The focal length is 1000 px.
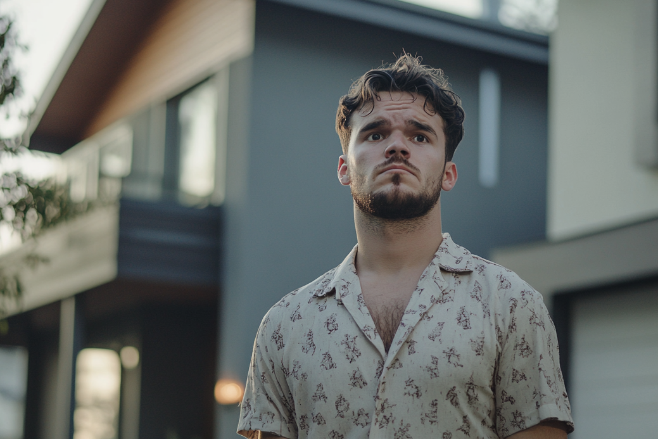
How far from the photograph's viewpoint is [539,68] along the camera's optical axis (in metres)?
13.6

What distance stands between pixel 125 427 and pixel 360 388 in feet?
36.9

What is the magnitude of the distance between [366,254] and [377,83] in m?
0.50

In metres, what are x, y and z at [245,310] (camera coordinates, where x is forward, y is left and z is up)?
(11.17, 0.93, -1.01)

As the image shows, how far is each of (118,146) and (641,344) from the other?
28.1ft

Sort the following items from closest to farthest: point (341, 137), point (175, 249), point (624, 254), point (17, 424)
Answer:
point (341, 137) < point (624, 254) < point (175, 249) < point (17, 424)

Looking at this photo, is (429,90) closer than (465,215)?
Yes

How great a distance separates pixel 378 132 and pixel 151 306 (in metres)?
10.7

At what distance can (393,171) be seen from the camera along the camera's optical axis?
2763mm

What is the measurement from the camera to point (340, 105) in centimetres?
310

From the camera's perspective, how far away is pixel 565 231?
7.51 m

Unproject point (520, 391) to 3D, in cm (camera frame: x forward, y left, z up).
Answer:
(254, -49, -44)

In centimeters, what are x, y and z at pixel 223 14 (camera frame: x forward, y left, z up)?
(1241, 130, 253)

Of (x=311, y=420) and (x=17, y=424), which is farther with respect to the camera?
(x=17, y=424)

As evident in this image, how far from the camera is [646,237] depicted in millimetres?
6470

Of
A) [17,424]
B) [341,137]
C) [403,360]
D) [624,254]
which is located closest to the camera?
[403,360]

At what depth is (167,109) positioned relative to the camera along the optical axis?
13.7m

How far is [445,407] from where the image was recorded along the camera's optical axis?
8.35 feet

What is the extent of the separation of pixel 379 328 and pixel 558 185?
17.0 ft

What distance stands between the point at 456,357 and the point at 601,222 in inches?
194

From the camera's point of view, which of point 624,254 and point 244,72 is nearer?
point 624,254

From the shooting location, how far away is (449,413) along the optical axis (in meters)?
2.55

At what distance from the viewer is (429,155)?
2.81 m
